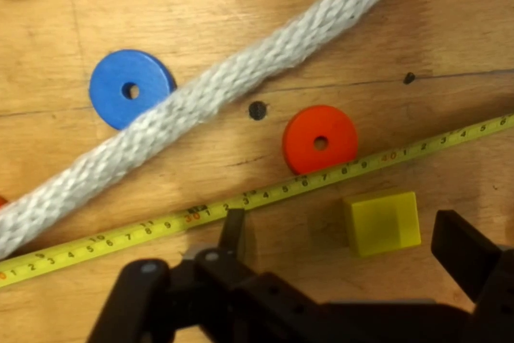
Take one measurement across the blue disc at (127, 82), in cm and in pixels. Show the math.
Actual size ≈ 3.7 cm
Edge pixels: (93, 107), (158, 60)
Apparent size = √((158 - 93)² + (107 - 60)²) = 80 px
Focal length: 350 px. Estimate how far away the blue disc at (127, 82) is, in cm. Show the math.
Distance = focal length × actual size / apparent size = 350 × 3.7 / 80 = 16.2 cm
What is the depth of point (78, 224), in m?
0.180
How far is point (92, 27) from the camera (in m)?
0.164
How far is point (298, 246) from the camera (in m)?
0.188
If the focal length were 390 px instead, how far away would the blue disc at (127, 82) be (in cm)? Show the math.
Distance = focal length × actual size / apparent size = 390 × 3.7 / 80 = 18.0 cm
